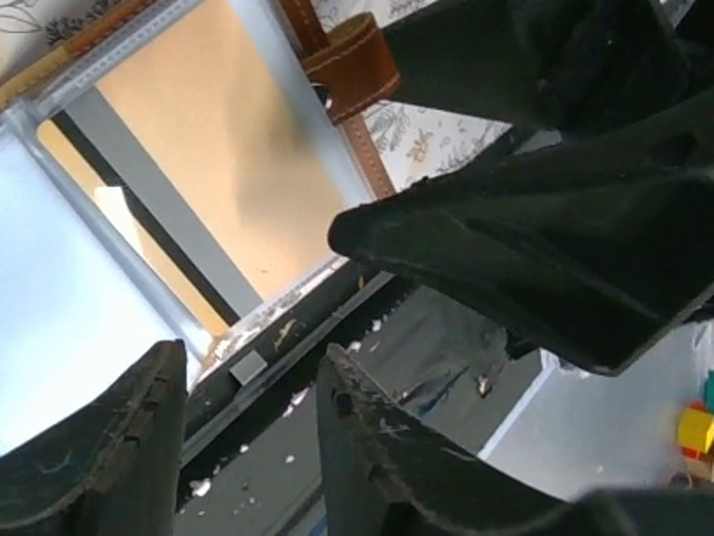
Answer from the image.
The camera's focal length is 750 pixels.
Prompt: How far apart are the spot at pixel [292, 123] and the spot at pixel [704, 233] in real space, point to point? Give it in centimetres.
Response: 9.9 centimetres

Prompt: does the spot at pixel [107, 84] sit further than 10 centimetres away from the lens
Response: yes

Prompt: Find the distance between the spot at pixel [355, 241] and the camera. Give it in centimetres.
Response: 18.7 centimetres

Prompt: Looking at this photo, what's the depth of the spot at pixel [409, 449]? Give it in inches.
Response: 3.7 inches

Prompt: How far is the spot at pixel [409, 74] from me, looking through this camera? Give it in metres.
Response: 0.232 metres

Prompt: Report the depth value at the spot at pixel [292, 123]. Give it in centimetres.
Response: 19.6 centimetres

